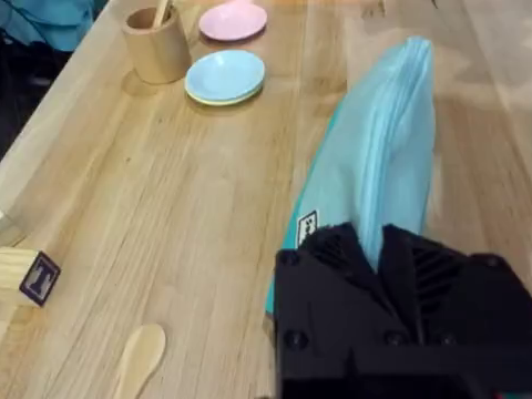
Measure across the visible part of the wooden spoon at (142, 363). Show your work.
Actual span ≈ 2.4 cm
Endpoints: (121, 356), (157, 368)
Span in pixels = √((157 - 121)² + (368 - 356)²) = 38 px
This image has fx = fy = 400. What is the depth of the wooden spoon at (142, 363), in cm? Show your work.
Distance = focal length · actual span / span in pixels = 400 · 2.4 / 38 = 25.3 cm
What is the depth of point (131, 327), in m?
0.26
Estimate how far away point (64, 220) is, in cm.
32.2
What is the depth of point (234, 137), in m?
0.36
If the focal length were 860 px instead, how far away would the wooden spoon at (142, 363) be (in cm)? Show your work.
Distance = focal length · actual span / span in pixels = 860 · 2.4 / 38 = 54.3 cm
